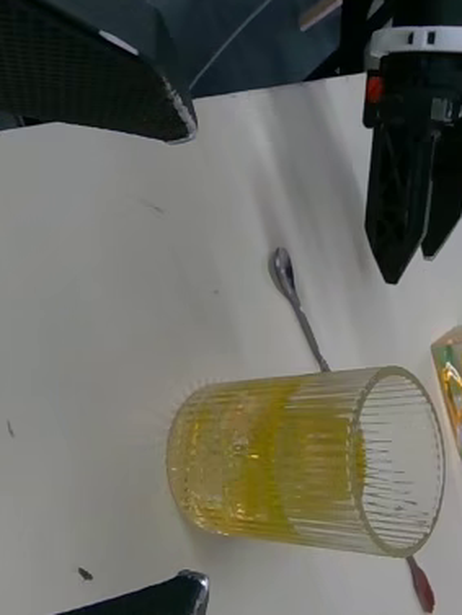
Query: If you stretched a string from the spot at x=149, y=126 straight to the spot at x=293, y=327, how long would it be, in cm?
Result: It's about 26.0 centimetres.
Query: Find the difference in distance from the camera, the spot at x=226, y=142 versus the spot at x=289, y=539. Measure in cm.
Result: Something like 7.8 centimetres.
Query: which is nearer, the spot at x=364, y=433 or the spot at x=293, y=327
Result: Pretty sure it's the spot at x=364, y=433.
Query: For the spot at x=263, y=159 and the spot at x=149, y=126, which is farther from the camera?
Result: The spot at x=263, y=159 sits farther back.
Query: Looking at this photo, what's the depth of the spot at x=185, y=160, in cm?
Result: It's about 30.5 centimetres away.
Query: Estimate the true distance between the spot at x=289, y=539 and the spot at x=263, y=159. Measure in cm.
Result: The distance is about 19.6 centimetres.
